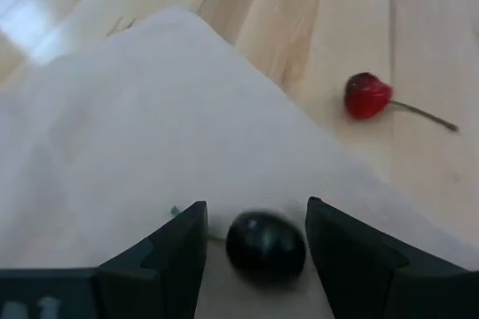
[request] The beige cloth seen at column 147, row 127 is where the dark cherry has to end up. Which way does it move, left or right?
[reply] left
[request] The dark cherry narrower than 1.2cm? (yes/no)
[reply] no
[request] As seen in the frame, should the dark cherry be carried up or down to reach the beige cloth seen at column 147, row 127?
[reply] up
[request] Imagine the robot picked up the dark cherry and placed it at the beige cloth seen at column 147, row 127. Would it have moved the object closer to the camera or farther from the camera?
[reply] farther
